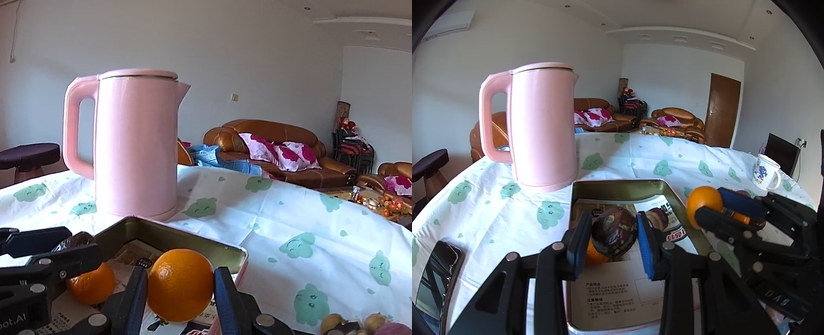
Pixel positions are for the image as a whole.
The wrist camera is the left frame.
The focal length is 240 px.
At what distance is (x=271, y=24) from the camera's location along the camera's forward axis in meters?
2.972

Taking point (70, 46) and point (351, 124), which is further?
point (351, 124)

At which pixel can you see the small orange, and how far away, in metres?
(93, 283), 0.171 metres

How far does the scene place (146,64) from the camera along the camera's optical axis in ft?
7.644

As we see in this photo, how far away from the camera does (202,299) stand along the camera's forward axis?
107mm

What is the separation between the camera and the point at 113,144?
324 millimetres

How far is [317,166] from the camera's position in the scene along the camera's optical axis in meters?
2.970

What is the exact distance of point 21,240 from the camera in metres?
0.124

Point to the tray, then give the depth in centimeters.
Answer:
(192, 240), 25.4 centimeters

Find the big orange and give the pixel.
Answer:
(180, 285)

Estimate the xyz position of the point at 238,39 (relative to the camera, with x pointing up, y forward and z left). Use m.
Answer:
(1.653, 2.789, -0.441)

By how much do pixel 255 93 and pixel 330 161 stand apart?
1.446 metres

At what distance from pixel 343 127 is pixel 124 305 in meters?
4.414

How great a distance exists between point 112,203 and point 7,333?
0.298 meters

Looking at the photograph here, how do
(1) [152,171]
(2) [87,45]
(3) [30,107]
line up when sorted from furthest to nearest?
(2) [87,45], (3) [30,107], (1) [152,171]

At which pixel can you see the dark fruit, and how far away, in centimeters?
[75,241], 14.0 centimeters

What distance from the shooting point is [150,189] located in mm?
347

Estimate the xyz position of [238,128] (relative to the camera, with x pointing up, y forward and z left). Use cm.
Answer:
(46.2, 280.5, -38.0)

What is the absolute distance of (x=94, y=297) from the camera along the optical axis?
16.9 centimetres

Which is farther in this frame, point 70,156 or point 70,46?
point 70,46

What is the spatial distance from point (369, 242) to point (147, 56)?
2526 mm
